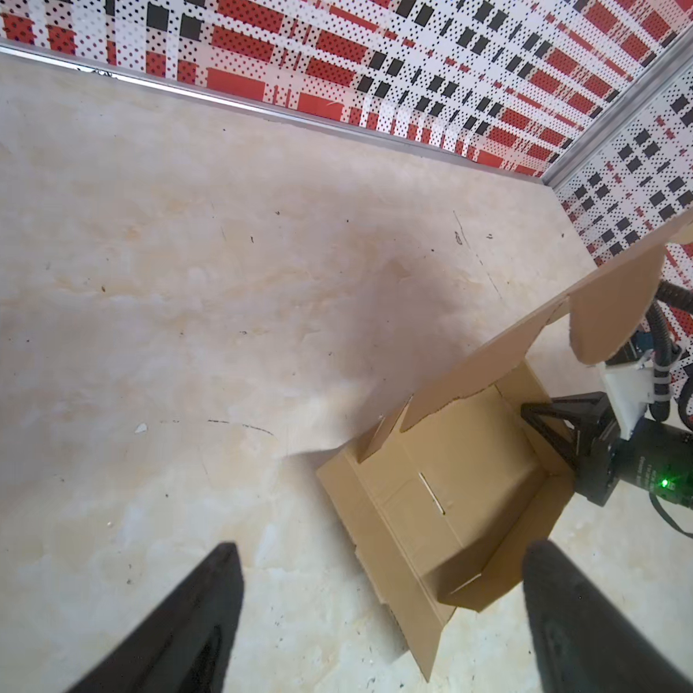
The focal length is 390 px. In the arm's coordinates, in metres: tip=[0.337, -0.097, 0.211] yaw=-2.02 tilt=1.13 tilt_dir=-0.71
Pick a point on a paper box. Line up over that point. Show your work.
Paper box: pixel (446, 498)
Spot straight below the gripper: (223, 607)
Offset right in the image: about 0.177 m
Offset up in the image: about 0.080 m
Image right, in the arm's axes = (cos(yaw), sin(yaw)) = (cos(-2.02), sin(-2.02)) = (-0.434, -0.901)
Image up, in the arm's axes = (-sin(yaw), cos(yaw)) = (0.901, -0.434)
Move = offset right * image right + offset up * image up = 0.177 * (-0.434, -0.901) + 0.080 * (0.901, -0.434) = (-0.005, -0.194) m
Target = tip + move = (0.337, -0.097) + (-0.005, -0.194) = (0.332, -0.291) m
Distance to move = sqrt((-0.005)^2 + (-0.194)^2) = 0.194 m
Lined up to begin with (within 0.02 m)? 0.194 >= 0.02, so no
